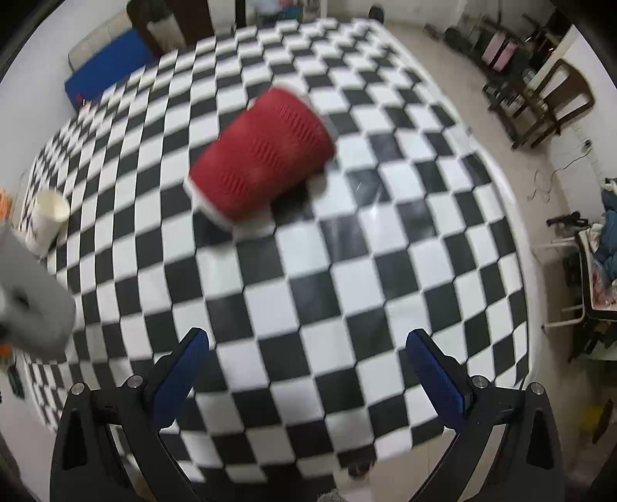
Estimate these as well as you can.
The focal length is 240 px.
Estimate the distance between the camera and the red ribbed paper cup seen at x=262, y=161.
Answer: 157 mm.
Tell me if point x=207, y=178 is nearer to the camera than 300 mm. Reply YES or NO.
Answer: YES.
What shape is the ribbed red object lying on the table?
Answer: It is roughly cylindrical, like a cup on its side.
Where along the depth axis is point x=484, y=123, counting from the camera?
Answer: 246 mm.
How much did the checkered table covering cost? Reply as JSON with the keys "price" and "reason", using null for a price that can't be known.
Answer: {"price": null, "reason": "The photo does not show what the table covering cost, so I can't tell."}
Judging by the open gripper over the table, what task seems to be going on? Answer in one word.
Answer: Grasping
